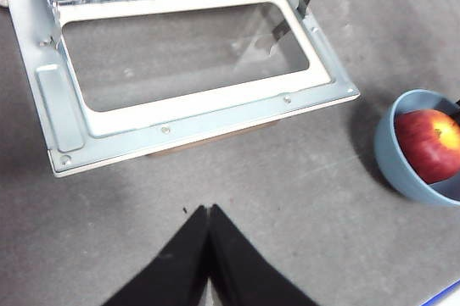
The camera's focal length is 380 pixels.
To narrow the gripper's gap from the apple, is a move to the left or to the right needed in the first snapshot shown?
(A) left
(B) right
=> B
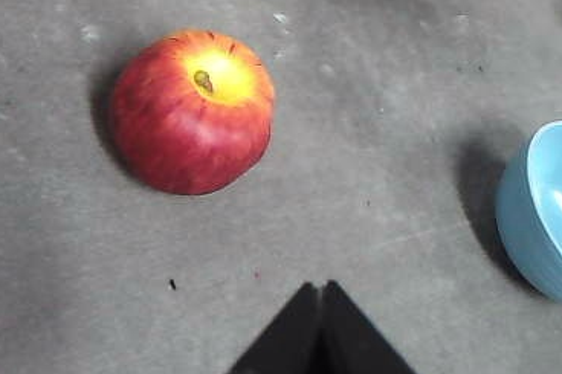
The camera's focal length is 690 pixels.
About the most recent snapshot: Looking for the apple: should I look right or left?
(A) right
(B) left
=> B
